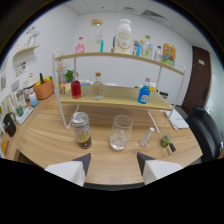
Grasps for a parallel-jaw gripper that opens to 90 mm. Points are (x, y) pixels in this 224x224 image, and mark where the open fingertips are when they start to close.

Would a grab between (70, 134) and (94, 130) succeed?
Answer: No

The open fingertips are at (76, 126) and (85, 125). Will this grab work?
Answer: No

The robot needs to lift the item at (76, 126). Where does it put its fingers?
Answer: [[69, 126], [91, 122]]

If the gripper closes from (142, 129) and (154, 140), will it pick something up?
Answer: No

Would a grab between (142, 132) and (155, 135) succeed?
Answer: Yes

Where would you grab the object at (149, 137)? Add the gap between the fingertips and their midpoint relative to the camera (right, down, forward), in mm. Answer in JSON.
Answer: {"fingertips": [[142, 133], [155, 136]], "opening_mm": 59, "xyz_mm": [144, 87, 312]}

